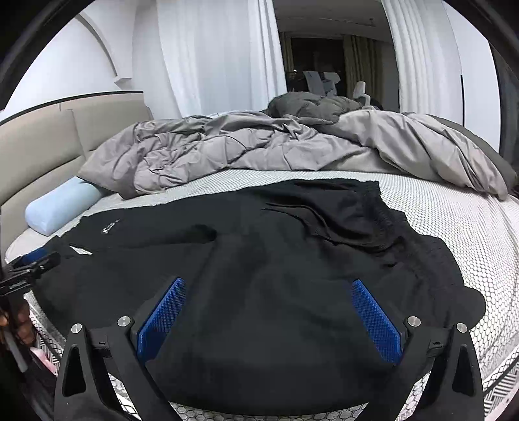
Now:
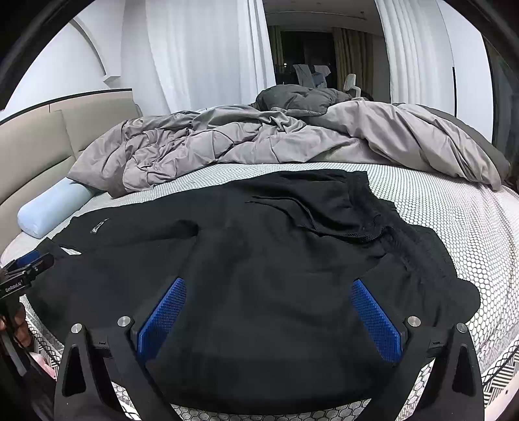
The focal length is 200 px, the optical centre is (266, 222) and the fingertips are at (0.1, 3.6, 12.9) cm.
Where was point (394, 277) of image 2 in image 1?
[406, 285]
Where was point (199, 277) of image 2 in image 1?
[217, 281]
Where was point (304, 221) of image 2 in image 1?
[318, 230]
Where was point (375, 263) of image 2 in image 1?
[388, 271]
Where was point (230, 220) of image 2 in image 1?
[247, 226]
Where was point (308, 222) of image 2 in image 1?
[323, 231]
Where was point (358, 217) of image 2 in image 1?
[371, 226]
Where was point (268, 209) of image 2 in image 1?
[283, 217]
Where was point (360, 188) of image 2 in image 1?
[373, 198]
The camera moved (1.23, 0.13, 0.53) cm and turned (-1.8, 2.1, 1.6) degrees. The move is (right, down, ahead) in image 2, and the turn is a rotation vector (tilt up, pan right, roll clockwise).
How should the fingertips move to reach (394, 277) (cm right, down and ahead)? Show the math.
Same point in image 1: (406, 285)
Lens distortion: too large to triangulate
Depth ≈ 15.3 cm
Right of the camera ≈ 11.9 cm
Down from the camera ≈ 5.1 cm
Offset = (right, down, depth) − fingertips = (11.9, 5.1, 15.3) − (0.1, 3.6, 12.9) = (11.8, 1.5, 2.4) cm
Between the fingers? no
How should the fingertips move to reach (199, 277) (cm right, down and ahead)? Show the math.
Same point in image 1: (217, 281)
Lens distortion: too large to triangulate
Depth ≈ 18.9 cm
Right of the camera ≈ -6.7 cm
Down from the camera ≈ 5.5 cm
Offset = (right, down, depth) − fingertips = (-6.7, 5.5, 18.9) − (0.1, 3.6, 12.9) = (-6.8, 1.9, 6.0) cm
Between the fingers? no
